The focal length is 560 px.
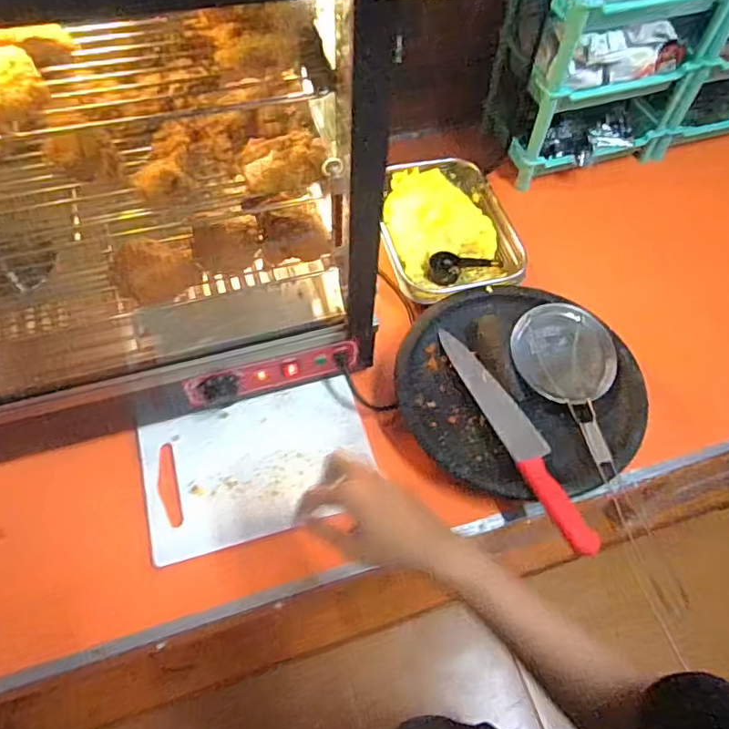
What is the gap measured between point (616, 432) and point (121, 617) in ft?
2.304

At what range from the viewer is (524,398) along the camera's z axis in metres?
0.778

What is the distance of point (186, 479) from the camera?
0.754 meters

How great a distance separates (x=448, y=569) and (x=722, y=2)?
981mm

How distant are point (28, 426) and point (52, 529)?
14.4cm

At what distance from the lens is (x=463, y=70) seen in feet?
3.452

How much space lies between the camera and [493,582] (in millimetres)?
442

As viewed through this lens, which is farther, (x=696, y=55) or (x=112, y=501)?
(x=696, y=55)

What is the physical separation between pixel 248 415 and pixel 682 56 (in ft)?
3.073

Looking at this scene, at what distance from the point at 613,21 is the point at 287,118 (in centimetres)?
55.2

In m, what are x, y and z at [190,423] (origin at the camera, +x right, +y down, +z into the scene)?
(-0.243, 0.083, 0.797)

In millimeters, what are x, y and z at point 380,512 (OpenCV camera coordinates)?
(14, 124, 466)

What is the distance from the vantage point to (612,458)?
71.3 centimetres

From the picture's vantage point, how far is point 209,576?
765mm

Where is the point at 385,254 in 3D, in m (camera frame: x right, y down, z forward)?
(0.035, -0.176, 0.915)

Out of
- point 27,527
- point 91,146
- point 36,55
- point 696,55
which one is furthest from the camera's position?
point 696,55

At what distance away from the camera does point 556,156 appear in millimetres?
1098

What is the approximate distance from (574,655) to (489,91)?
0.976 m

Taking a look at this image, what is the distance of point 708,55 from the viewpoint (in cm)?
95.9

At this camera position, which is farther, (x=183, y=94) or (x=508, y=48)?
(x=508, y=48)

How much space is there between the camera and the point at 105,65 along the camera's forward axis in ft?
2.069

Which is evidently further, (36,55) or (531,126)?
(531,126)

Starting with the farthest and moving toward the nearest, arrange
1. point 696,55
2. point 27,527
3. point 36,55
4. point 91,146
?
point 696,55
point 27,527
point 91,146
point 36,55
